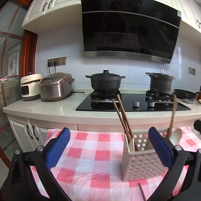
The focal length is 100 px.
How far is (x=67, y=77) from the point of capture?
29.48 inches

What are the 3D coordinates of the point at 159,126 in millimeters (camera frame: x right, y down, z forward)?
(317, 141, 436)

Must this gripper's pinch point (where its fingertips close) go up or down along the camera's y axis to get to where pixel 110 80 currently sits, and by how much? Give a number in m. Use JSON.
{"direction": "up", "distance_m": 0.169}

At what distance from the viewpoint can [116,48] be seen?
77.0cm

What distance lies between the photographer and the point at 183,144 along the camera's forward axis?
292 mm

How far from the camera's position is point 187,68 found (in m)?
0.824

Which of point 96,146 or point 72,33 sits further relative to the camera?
point 72,33

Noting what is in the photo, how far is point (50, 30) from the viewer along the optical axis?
0.850m

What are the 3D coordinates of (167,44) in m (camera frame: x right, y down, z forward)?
(0.633, -0.552, 0.634)

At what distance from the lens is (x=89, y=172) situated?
24.4 cm

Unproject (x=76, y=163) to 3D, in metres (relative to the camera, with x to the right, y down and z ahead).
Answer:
(-0.090, 0.224, 0.279)

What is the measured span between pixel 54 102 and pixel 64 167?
53.7cm

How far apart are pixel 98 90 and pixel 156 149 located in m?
0.602

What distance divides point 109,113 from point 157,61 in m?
0.784

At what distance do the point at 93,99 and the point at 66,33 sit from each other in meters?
0.869

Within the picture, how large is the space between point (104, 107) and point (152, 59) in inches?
28.06

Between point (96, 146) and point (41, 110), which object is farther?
point (41, 110)

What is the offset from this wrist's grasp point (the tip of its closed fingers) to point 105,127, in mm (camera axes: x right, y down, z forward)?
(9, 97, 333)

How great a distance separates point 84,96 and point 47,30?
1.043 metres

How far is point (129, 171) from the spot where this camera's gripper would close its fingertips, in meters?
0.159

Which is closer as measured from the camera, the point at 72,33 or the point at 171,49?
the point at 171,49

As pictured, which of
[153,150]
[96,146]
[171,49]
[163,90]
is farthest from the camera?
[171,49]

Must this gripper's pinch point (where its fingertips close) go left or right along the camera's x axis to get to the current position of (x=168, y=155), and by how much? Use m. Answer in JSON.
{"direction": "right", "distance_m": 0.046}

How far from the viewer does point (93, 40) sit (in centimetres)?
72.3

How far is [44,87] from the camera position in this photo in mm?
643

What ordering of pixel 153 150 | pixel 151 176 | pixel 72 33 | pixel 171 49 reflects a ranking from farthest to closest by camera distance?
pixel 72 33
pixel 171 49
pixel 151 176
pixel 153 150

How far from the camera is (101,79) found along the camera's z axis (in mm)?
617
